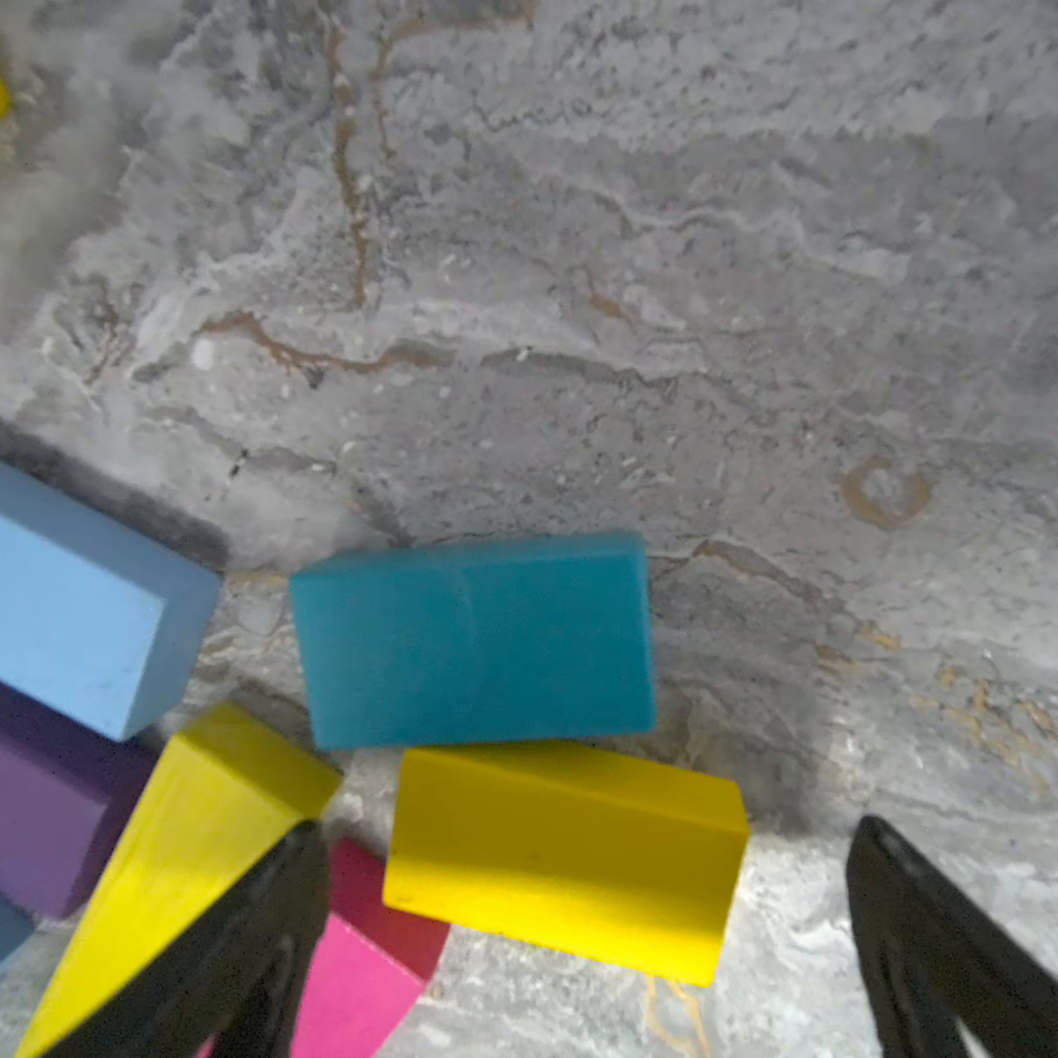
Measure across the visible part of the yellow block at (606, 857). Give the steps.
Actual size ≈ 6.0 cm
Endpoints: (396, 806), (736, 890)
Size in the image = √((736 - 396)² + (890 - 806)²) = 350 px
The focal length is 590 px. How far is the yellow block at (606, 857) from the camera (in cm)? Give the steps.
Depth = focal length × actual size / size in the image = 590 × 6.0 / 350 = 10.1 cm
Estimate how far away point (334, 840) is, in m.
0.12
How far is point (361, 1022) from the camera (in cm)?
11.4
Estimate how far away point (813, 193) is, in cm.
9.9
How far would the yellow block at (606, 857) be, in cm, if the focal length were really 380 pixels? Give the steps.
Depth = focal length × actual size / size in the image = 380 × 6.0 / 350 = 6.5 cm
